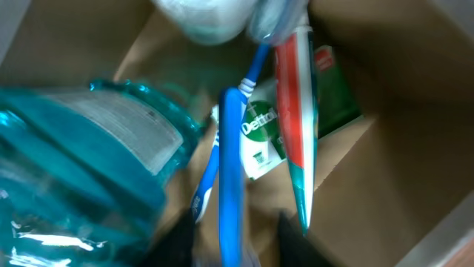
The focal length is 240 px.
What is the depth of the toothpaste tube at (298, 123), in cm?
13.0
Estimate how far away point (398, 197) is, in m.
0.128
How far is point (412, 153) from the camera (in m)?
0.139
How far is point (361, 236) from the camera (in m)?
0.133
